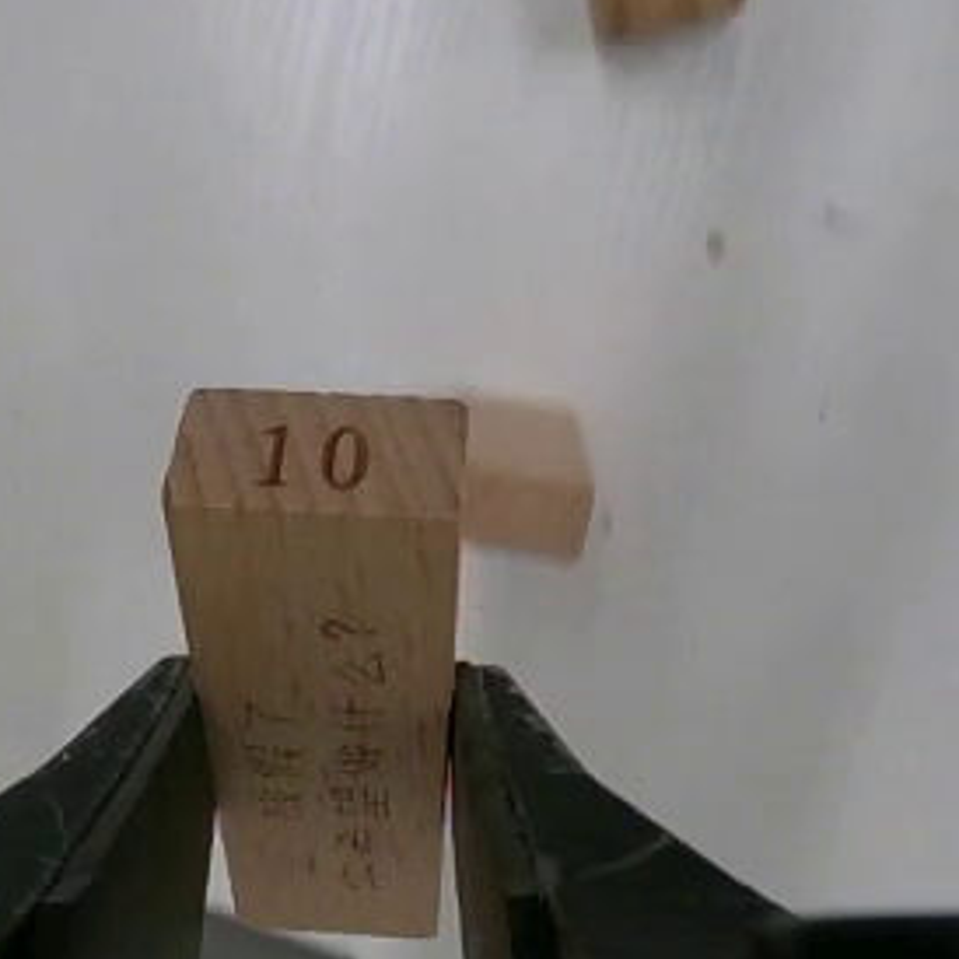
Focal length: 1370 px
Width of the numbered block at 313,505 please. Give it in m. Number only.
0.024

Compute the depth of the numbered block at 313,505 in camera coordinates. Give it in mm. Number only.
113

